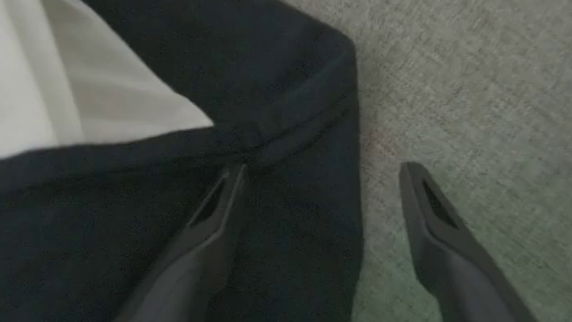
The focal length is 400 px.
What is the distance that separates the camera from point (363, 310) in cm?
12.0

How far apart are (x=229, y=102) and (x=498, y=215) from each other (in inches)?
3.27

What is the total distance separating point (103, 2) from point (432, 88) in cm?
10.1

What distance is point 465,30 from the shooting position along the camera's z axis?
11.1 centimetres

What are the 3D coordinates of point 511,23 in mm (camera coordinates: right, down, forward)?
(67, -41, 110)

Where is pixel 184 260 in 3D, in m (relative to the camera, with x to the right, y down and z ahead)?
(-0.019, 0.019, 0.081)

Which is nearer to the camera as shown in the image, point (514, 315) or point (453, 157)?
point (514, 315)

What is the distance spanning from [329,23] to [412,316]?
0.09 metres

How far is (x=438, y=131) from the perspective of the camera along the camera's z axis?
11.3 cm

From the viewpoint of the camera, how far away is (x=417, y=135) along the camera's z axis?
113mm

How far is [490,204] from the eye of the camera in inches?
4.42

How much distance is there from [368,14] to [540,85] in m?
0.06

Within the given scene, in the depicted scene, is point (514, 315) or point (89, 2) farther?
point (89, 2)

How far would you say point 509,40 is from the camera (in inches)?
4.34

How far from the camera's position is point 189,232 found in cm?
8.7

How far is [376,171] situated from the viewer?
0.383 feet

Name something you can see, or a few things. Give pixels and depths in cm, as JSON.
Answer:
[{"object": "black sleeve", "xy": [214, 52], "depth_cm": 10.9}]
